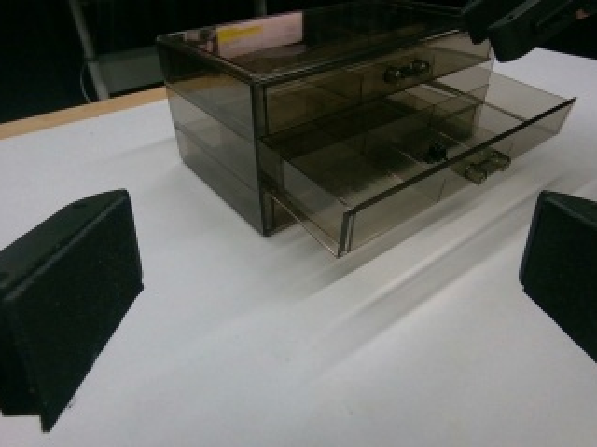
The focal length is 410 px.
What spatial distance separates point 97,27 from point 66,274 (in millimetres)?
2134

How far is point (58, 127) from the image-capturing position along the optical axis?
42.1 centimetres

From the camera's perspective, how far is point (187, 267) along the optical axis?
0.844ft

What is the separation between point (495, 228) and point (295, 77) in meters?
0.17

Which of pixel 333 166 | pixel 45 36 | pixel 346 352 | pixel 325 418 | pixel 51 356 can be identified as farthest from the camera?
pixel 45 36

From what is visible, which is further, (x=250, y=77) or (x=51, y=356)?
(x=250, y=77)

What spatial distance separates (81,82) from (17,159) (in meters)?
1.55

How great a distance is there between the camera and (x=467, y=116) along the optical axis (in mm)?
347

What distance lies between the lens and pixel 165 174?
0.35 metres

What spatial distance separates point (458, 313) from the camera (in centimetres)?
22.0

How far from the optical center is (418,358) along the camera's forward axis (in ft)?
0.65

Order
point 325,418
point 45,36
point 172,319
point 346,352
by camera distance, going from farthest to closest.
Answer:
point 45,36 → point 172,319 → point 346,352 → point 325,418

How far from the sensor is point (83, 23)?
4.840ft

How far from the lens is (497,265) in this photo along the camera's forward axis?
0.25 m

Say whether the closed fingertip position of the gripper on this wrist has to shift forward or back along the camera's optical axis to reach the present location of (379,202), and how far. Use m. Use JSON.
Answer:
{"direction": "forward", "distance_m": 0.092}

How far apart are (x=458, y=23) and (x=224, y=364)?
0.943 feet

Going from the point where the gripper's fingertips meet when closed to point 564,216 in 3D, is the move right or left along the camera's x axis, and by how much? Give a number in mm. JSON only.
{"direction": "right", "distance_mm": 42}

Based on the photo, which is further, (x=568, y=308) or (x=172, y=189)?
(x=172, y=189)

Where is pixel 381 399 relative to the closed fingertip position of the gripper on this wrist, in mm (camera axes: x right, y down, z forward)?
(27, 78, 71)

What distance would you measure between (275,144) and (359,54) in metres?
0.08

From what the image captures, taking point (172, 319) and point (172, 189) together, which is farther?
point (172, 189)

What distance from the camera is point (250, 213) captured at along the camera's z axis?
27.7 cm

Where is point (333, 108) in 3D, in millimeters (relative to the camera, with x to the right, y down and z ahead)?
(22, -72, 254)

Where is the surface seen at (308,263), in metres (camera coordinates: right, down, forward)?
(0.006, 0.025, 0.257)

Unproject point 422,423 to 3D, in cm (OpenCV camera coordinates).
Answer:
(5.3, 8.6, 17.3)

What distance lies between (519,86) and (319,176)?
0.19 metres

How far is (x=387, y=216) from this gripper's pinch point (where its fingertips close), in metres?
0.11
